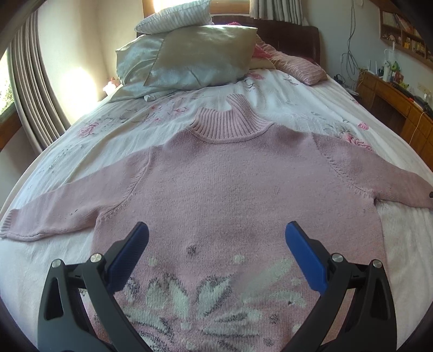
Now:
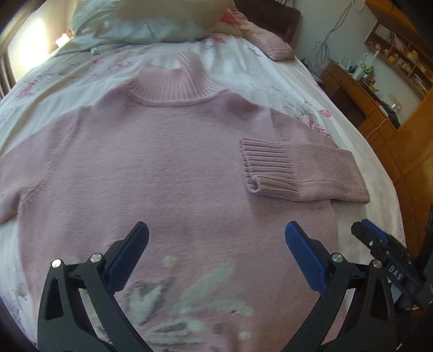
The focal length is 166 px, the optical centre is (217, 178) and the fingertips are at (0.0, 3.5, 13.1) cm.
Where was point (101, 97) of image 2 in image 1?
[170, 139]
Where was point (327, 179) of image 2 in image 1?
[369, 185]
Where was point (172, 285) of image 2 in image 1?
[239, 278]
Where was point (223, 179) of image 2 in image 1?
[280, 195]
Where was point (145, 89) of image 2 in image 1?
[207, 130]
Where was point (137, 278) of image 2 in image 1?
[210, 273]
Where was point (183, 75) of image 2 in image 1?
[236, 116]
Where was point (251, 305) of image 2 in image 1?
[306, 297]
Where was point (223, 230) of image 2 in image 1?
[282, 234]
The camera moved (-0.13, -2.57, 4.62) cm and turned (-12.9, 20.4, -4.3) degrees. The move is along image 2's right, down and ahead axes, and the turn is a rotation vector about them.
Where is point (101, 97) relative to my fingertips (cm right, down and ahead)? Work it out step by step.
Same point in image 1: (170, 139)
Lens distortion: too large to triangulate
Depth ≈ 17.7 cm
Right of the camera ≈ -16.9 cm
Down from the camera ≈ -11.7 cm
From the fingertips = (right, down, depth) - fingertips = (-16.9, -11.7, 17.7) - (0.0, 3.5, 13.1) = (-16.9, -15.2, 4.6) cm
Between the fingers? no
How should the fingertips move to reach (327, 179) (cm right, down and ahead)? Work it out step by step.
Same point in image 1: (369, 185)
Lens distortion: too large to triangulate
Depth ≈ 21.9 cm
Right of the camera ≈ 17.2 cm
Down from the camera ≈ 0.2 cm
From the fingertips = (right, down, depth) - fingertips = (17.2, 0.2, 21.9) - (0.0, 3.5, 13.1) = (17.2, -3.3, 8.8) cm
Between the fingers? no
